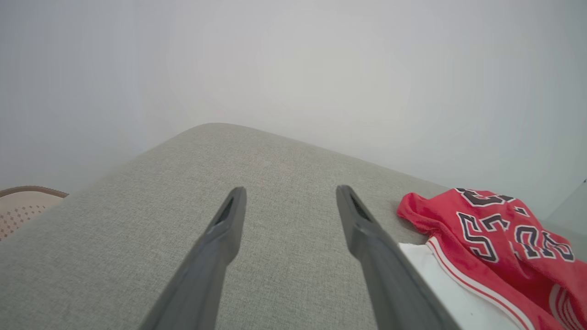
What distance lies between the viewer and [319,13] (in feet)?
1.680

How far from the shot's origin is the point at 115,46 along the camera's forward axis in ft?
1.918

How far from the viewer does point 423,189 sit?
404mm

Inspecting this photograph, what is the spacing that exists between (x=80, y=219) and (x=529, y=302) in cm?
48.6

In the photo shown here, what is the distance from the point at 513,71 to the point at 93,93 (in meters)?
1.128

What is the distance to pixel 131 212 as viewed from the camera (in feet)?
0.827

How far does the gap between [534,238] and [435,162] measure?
1.343ft

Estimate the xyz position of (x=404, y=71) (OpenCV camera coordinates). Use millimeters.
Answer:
(271, -211, 540)

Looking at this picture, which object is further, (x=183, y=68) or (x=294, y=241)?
(x=183, y=68)

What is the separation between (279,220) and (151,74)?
0.632 meters

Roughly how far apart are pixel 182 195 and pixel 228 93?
1.393 feet

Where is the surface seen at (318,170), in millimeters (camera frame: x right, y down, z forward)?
(46, 21, 395)

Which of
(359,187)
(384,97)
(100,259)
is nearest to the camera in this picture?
(100,259)

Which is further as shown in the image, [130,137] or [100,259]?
[130,137]

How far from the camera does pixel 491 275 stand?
0.242 m

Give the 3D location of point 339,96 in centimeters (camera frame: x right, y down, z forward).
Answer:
(12.3, -16.3, 59.2)

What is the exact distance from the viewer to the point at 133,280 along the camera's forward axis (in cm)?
19.7

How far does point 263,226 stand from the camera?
0.264 m

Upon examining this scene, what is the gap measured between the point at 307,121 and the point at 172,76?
41.2 centimetres

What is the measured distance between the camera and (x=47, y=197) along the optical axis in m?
0.497

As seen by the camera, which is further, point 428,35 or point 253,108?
point 253,108

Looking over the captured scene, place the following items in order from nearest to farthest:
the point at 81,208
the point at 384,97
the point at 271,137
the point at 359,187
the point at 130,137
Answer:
the point at 81,208, the point at 359,187, the point at 271,137, the point at 384,97, the point at 130,137

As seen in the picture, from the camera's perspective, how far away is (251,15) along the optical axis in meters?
0.537
